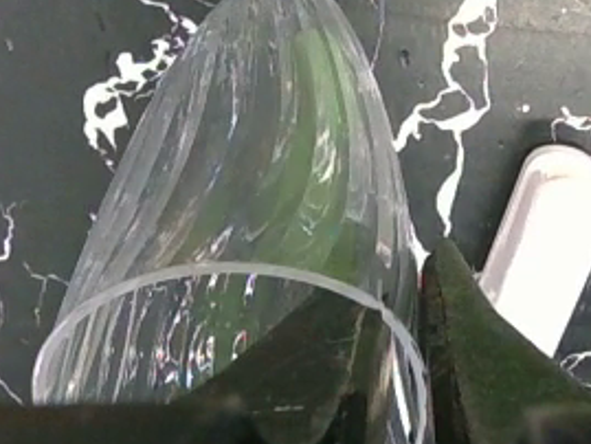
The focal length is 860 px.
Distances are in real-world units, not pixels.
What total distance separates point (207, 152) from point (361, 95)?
0.034m

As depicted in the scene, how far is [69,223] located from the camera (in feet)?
1.189

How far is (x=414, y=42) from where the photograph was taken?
30.0cm

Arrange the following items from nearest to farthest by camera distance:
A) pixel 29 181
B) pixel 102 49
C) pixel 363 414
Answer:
pixel 363 414, pixel 102 49, pixel 29 181

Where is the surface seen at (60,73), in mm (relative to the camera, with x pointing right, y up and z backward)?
(-85, 55, -327)

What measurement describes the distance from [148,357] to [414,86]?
198mm

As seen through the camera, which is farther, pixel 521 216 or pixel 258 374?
pixel 521 216

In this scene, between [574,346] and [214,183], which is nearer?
[214,183]

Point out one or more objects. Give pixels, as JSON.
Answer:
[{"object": "clear glass", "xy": [249, 198]}]

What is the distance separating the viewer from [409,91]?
1.019 feet

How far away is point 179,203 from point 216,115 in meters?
0.019

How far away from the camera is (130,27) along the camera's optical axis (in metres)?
0.313

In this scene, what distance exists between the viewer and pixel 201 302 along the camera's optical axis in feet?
0.443

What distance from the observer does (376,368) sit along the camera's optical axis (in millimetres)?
88

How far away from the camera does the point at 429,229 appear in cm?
34.1

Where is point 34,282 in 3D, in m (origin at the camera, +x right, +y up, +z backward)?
(-0.107, -0.024, -0.381)

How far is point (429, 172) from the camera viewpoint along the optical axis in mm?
327

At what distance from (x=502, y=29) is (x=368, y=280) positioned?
20.4 centimetres
